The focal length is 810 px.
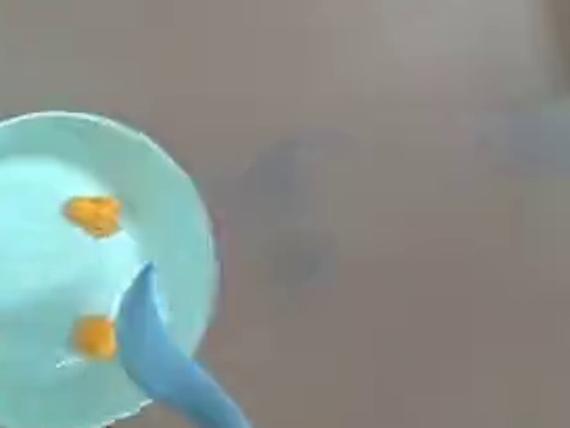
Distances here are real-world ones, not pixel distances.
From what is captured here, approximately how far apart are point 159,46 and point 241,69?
0.144ft

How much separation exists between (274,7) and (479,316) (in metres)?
0.226

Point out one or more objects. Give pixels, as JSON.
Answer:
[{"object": "blue spoon", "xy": [207, 403]}]

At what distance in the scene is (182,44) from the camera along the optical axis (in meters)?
0.380

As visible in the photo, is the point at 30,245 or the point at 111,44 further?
the point at 111,44

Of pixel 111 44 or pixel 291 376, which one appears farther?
pixel 291 376

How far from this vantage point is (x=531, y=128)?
525 millimetres

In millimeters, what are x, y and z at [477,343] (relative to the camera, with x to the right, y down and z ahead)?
(120, 81, 495)

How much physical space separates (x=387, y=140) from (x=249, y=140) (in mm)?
91

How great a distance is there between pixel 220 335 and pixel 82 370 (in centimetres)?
7.4

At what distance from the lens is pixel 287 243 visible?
1.352 feet

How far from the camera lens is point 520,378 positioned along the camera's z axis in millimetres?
519

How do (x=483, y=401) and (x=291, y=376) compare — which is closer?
(x=291, y=376)

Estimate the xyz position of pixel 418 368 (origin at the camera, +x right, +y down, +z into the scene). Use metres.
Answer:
(0.078, 0.091, 0.465)

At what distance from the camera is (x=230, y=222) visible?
1.290 feet

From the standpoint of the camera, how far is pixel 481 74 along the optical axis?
49.9cm

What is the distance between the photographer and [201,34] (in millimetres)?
385

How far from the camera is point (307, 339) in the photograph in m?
0.418
